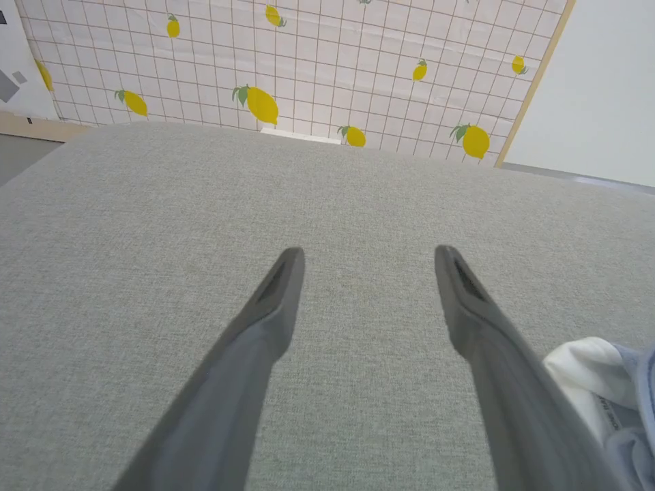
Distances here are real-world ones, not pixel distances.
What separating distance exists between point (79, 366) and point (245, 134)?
12.85 inches

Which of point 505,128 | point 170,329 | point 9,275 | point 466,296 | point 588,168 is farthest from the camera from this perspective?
point 588,168

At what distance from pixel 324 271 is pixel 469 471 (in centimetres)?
14.6

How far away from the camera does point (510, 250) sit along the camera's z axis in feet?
0.915

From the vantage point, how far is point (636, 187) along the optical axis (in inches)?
43.58

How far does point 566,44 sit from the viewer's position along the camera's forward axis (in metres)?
0.847

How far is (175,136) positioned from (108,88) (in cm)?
70.9

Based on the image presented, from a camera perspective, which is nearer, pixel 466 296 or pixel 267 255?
pixel 466 296

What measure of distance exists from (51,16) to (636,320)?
1.216 metres

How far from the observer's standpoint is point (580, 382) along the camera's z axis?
0.193 meters

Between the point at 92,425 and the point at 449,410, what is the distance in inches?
7.14

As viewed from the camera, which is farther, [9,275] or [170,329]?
[9,275]

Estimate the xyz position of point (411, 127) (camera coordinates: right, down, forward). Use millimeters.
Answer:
(230, -325, 889)

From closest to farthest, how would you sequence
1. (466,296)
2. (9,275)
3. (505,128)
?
(466,296), (9,275), (505,128)

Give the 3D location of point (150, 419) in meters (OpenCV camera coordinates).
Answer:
(-0.087, 0.086, 0.172)

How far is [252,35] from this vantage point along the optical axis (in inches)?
30.70

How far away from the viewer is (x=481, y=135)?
881 mm

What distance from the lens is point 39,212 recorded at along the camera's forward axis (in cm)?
28.1

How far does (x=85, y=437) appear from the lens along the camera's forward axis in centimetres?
16.5

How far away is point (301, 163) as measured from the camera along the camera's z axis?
1.210ft

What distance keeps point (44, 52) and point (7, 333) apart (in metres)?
1.000

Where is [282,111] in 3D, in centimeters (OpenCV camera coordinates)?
(-11.9, -36.3, 89.9)

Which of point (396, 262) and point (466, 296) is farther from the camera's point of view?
point (396, 262)
